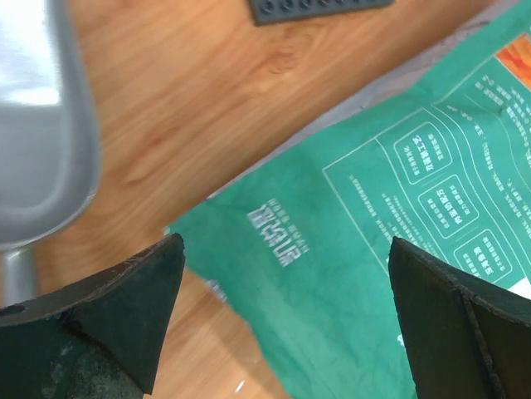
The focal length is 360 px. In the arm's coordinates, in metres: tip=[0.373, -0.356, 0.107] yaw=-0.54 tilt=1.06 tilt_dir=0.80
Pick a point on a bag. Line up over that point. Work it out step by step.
Bag: at (479, 168)
Spot straight below the gripper: (246, 244)
Gap right in the image ≈ 0.122 m
Gap up in the image ≈ 0.045 m
Image right, in the arm's axes = (cos(yaw), sin(yaw)) = (cos(-0.54), sin(-0.54)) = (0.858, -0.514)
Image up, in the arm's axes = (-sin(yaw), cos(yaw)) = (0.514, 0.858)
Move = gap right × image right + gap up × image up = 0.122 × (0.858, -0.514) + 0.045 × (0.514, 0.858) = (0.128, -0.024) m
Goal = tip + move = (0.373, -0.356) + (0.128, -0.024) = (0.501, -0.380) m
Distance to move = √(0.128² + (-0.024)²) = 0.130 m
Lined up before the move (within 0.02 m)? 0.130 ≥ 0.02, so no
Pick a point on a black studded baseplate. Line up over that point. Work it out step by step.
Black studded baseplate: at (268, 16)
Spot straight below the gripper: (246, 244)
Gap right in the image ≈ 0.016 m
Gap up in the image ≈ 0.158 m
Image right, in the arm's axes = (cos(yaw), sin(yaw)) = (cos(-0.54), sin(-0.54)) = (0.858, -0.514)
Image up, in the arm's axes = (-sin(yaw), cos(yaw)) = (0.514, 0.858)
Move = gap right × image right + gap up × image up = 0.016 × (0.858, -0.514) + 0.158 × (0.514, 0.858) = (0.095, 0.127) m
Goal = tip + move = (0.373, -0.356) + (0.095, 0.127) = (0.468, -0.229) m
Distance to move = √(0.095² + 0.127²) = 0.159 m
Lined up before the move (within 0.02 m)? 0.159 ≥ 0.02, so no
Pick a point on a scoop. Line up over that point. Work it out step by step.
Scoop: at (17, 147)
Spot straight below the gripper: (246, 244)
Gap right in the image ≈ -0.118 m
Gap up in the image ≈ 0.048 m
Image right, in the arm's axes = (cos(yaw), sin(yaw)) = (cos(-0.54), sin(-0.54)) = (0.858, -0.514)
Image up, in the arm's axes = (-sin(yaw), cos(yaw)) = (0.514, 0.858)
Move = gap right × image right + gap up × image up = -0.118 × (0.858, -0.514) + 0.048 × (0.514, 0.858) = (-0.077, 0.102) m
Goal = tip + move = (0.373, -0.356) + (-0.077, 0.102) = (0.296, -0.254) m
Distance to move = √((-0.077)² + 0.102²) = 0.128 m
Lined up before the move (within 0.02 m)? 0.128 ≥ 0.02, so no
